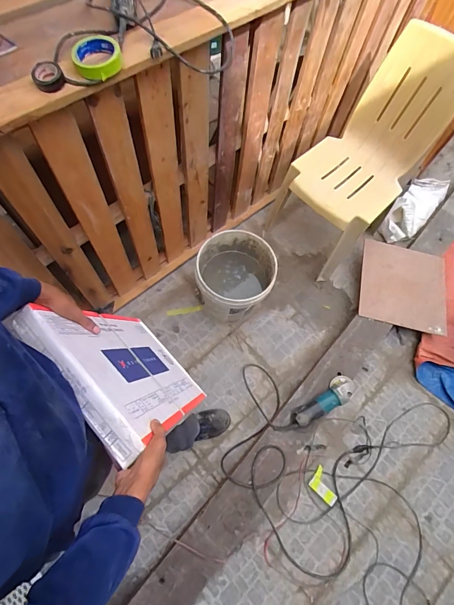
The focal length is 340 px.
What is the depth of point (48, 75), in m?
0.660
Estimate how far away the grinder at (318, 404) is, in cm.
129.8
